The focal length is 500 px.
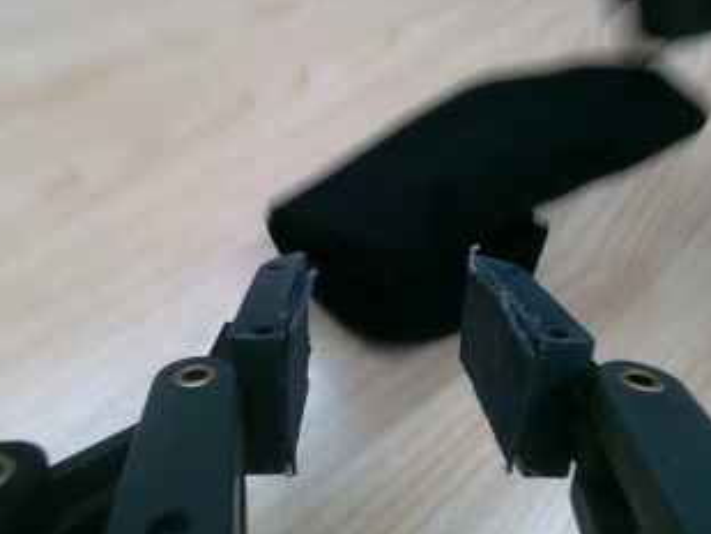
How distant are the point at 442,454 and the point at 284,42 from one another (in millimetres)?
220

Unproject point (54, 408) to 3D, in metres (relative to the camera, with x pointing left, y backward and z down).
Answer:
(0.086, -0.139, 0.041)

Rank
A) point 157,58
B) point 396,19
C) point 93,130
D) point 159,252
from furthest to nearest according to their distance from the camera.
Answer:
1. point 396,19
2. point 157,58
3. point 93,130
4. point 159,252

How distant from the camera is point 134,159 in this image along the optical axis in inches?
7.93

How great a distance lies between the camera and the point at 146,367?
149 millimetres

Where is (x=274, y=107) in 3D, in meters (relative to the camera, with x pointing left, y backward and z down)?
(0.037, -0.230, -0.074)

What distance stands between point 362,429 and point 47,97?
0.665ft

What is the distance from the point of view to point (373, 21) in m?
0.284

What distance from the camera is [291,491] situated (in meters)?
0.132

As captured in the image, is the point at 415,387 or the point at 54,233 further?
the point at 54,233

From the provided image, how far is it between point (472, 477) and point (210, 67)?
21.6cm

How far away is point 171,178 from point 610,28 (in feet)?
0.891

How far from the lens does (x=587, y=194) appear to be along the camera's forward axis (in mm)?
213

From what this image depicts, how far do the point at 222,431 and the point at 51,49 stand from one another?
0.861ft

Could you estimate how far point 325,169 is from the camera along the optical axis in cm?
20.8

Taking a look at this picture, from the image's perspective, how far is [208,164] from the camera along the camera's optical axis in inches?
8.01

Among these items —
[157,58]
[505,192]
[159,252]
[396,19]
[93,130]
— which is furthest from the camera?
[396,19]

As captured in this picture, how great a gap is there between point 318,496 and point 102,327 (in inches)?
3.36

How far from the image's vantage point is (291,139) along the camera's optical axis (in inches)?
8.56

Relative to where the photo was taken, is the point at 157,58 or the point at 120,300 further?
the point at 157,58

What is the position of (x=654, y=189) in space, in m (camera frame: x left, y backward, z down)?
(-0.128, -0.217, -0.033)

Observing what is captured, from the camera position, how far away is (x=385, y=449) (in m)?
0.141
